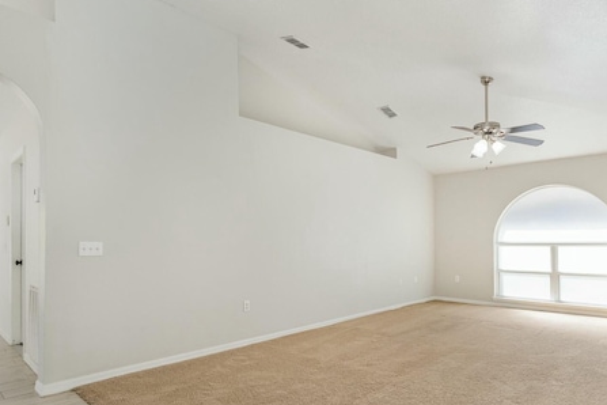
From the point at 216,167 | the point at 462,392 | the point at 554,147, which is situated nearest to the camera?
the point at 462,392

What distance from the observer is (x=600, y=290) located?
5.45 meters

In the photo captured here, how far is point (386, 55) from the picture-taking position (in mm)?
4315

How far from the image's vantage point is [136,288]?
3700mm

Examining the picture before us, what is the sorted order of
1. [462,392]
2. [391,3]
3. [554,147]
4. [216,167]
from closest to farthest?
1. [462,392]
2. [391,3]
3. [216,167]
4. [554,147]

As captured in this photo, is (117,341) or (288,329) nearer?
(117,341)

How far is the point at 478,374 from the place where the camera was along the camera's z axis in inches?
124

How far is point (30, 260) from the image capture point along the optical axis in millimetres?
3880

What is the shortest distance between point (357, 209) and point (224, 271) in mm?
2498

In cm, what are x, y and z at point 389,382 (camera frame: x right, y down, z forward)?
(73, 154, 305)

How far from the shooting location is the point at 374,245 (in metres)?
6.20

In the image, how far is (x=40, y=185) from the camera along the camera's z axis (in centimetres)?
351

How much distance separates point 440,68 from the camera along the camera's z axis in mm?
4287

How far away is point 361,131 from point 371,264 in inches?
88.2

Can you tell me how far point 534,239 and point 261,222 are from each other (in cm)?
488

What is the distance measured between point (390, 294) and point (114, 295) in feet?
14.4

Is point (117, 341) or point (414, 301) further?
point (414, 301)

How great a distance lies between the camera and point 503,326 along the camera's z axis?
487 centimetres

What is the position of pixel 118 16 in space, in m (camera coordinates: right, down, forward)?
(-1.65, -1.67, 3.87)

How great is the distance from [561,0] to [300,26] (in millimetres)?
2449

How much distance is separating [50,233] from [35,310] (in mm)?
943

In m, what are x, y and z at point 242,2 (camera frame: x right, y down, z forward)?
(-0.56, -1.94, 4.01)

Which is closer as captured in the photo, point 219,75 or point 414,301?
point 219,75
